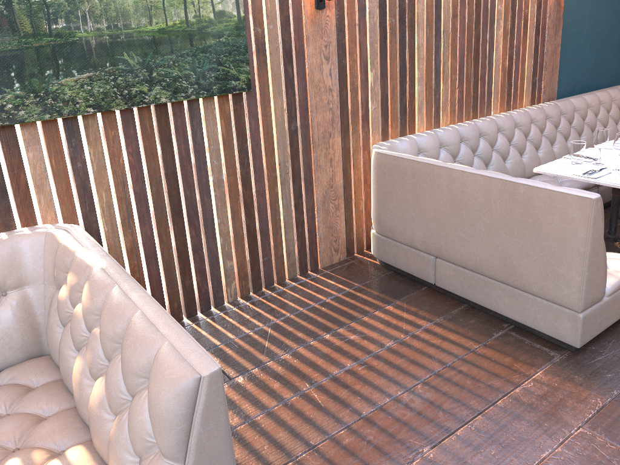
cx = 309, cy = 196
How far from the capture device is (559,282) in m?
2.73

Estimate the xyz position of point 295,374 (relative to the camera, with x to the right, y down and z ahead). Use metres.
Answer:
(-0.08, 0.92, 2.76)

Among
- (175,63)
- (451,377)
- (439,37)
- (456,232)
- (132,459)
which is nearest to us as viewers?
(132,459)

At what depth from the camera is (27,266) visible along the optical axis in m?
2.52

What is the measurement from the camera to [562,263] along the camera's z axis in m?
2.69

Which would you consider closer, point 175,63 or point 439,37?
point 175,63

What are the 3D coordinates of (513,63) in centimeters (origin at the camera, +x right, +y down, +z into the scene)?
(182, -119, 480)

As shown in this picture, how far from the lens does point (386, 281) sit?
366 centimetres

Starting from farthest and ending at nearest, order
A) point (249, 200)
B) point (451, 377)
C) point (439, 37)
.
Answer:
point (439, 37), point (249, 200), point (451, 377)

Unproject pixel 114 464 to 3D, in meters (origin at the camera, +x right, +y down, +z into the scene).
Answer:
(-0.61, 0.84, 1.68)

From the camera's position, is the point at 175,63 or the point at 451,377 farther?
the point at 175,63

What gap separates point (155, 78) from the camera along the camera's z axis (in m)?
2.85

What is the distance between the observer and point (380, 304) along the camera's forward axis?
11.1 feet

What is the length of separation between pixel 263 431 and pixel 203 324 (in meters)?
1.04

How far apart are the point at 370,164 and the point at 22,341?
252 cm

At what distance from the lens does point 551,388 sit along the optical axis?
253 cm

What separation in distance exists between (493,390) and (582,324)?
58cm

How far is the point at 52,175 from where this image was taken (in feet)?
8.91

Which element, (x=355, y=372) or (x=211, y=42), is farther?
(x=211, y=42)

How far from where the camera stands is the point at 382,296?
3.47 meters

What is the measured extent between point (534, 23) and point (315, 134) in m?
2.61

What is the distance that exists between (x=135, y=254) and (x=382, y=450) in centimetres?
170

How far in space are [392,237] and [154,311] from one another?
2.24m
